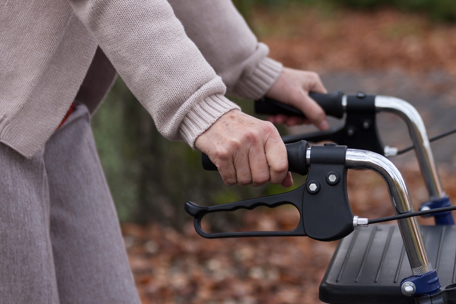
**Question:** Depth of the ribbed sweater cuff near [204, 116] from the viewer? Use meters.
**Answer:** 1.036

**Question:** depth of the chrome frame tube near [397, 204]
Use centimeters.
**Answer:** 102.1

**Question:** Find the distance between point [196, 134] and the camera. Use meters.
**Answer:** 1.036

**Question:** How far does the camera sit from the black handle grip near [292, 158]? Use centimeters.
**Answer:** 102.2

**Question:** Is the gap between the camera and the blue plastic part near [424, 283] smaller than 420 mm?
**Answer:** No

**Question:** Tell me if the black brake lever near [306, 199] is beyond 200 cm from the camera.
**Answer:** No

